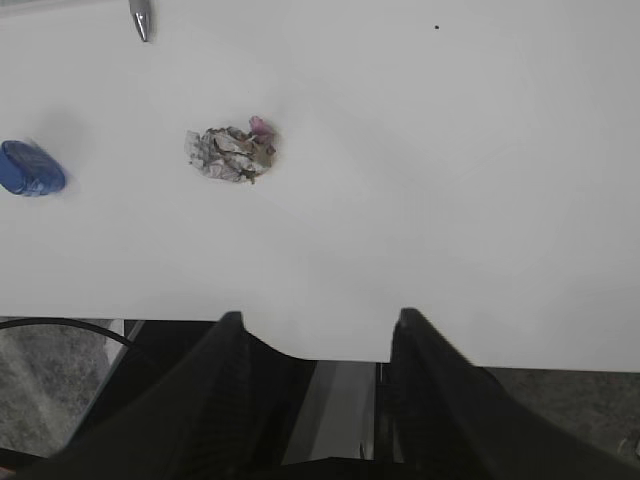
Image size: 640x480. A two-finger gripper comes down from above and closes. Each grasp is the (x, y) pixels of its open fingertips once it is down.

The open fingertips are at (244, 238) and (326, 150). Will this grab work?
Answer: No

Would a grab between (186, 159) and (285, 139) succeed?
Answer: Yes

